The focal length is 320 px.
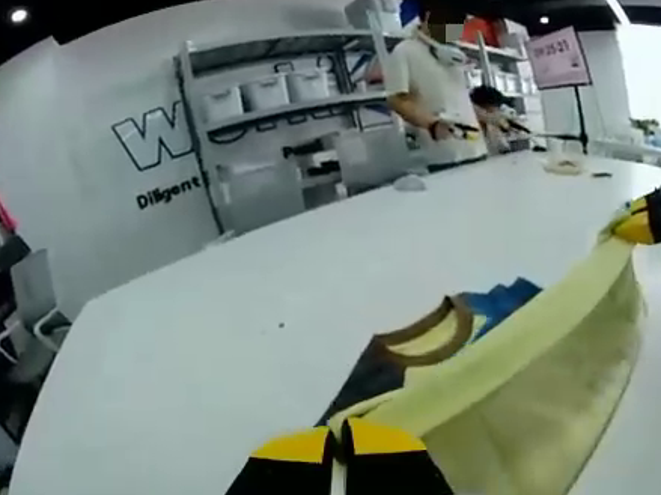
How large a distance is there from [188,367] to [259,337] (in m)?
0.109

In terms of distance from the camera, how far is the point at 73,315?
1.918 metres

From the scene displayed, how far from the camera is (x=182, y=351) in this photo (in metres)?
0.424

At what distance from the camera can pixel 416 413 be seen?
11.7 cm

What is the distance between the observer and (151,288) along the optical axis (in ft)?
2.389

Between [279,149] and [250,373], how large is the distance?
8.536 ft

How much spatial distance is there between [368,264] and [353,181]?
67.82 inches

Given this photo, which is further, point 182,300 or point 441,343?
point 182,300

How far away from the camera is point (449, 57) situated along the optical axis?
4.140 feet

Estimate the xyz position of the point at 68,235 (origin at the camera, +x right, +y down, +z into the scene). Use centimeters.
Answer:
(-201.2, -15.7, 186.0)

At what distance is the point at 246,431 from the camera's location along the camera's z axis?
266 millimetres

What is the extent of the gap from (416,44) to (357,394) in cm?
158.0

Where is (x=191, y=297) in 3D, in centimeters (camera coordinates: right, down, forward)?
(-28.7, 9.8, 61.4)

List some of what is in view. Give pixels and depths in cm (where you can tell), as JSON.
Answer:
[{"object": "brown collar", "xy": [426, 337], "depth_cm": 33.7}, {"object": "white table", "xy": [243, 297], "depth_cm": 55.5}, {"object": "person", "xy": [431, 77], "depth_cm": 131.4}, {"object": "pale yellow garment", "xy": [512, 403]}]

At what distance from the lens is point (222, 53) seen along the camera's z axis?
191.7 cm

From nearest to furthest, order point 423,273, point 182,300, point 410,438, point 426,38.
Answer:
point 410,438 → point 423,273 → point 182,300 → point 426,38

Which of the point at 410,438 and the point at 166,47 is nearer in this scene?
the point at 410,438

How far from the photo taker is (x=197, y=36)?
7.073 ft
